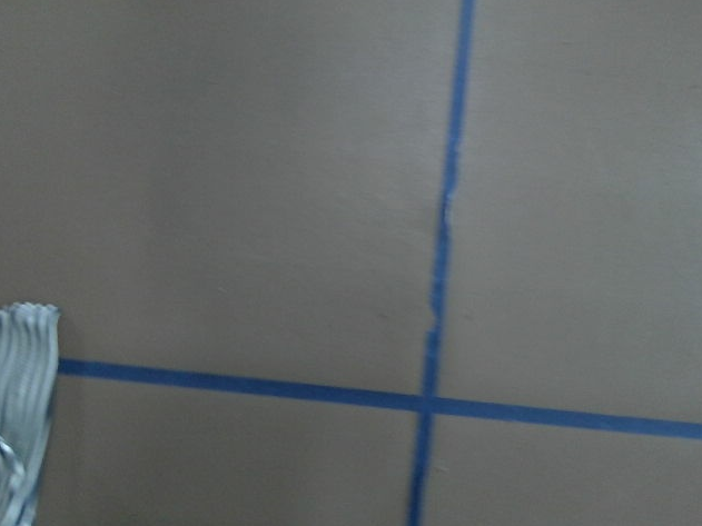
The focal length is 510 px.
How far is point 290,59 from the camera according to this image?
365mm

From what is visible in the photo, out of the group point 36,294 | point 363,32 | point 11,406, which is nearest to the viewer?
point 11,406

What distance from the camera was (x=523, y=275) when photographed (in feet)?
1.117

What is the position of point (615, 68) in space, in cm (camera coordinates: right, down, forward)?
(19.4, -14.3, 37.6)

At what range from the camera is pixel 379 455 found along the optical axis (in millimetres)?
313

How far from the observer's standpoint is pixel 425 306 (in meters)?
0.333

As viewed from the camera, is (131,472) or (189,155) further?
(189,155)

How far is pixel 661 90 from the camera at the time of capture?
374 mm

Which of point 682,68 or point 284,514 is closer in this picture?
point 284,514

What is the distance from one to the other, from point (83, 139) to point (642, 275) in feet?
1.263

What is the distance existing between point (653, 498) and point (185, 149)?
373 millimetres

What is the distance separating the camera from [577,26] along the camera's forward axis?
1.252ft

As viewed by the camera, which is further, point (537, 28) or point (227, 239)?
point (537, 28)

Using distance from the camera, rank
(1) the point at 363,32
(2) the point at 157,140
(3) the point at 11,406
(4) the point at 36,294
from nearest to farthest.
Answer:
(3) the point at 11,406 → (4) the point at 36,294 → (2) the point at 157,140 → (1) the point at 363,32

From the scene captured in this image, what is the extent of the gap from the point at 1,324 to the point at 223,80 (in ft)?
0.690

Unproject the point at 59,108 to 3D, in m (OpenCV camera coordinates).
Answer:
(-0.197, -0.104, 0.347)

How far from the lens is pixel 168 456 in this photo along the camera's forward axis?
305 millimetres

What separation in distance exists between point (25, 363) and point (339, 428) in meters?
0.191

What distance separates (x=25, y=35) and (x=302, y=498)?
363mm

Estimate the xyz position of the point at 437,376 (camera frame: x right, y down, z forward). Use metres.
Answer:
(0.055, 0.072, 0.324)

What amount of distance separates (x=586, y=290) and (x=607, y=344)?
0.037 m

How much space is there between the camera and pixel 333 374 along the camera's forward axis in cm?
32.2

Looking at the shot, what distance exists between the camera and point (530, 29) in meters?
0.379
